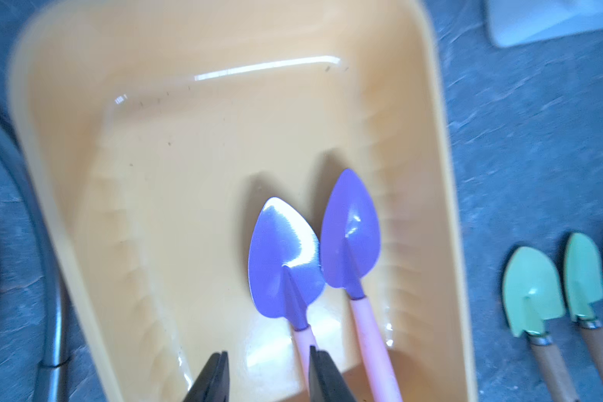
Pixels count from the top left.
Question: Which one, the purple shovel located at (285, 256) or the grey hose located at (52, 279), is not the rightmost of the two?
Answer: the grey hose

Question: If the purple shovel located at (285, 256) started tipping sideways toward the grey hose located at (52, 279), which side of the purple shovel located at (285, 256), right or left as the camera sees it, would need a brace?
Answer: left

